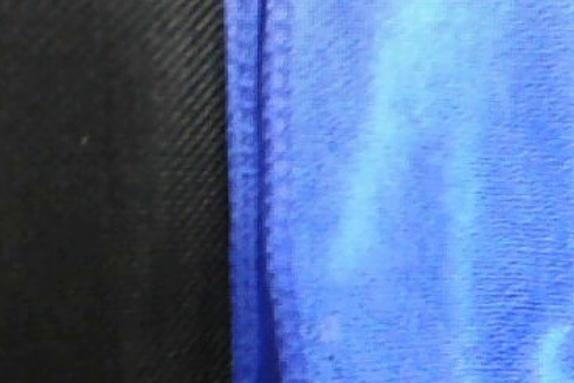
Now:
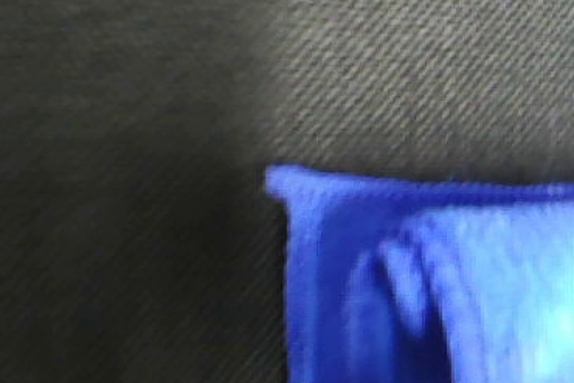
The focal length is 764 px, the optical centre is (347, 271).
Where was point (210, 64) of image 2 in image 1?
out of view
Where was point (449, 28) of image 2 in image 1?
out of view
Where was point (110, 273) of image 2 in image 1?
out of view
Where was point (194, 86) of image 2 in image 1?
out of view
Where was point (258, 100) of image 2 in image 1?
out of view
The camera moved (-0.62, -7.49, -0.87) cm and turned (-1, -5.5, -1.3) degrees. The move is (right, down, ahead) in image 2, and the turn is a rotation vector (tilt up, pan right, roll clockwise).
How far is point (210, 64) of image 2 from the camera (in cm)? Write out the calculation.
Same point in image 1: out of view, so can't triangulate
Estimated depth ≈ 13.0 cm
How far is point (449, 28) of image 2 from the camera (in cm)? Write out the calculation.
Same point in image 1: out of view, so can't triangulate
Estimated depth ≈ 14.6 cm
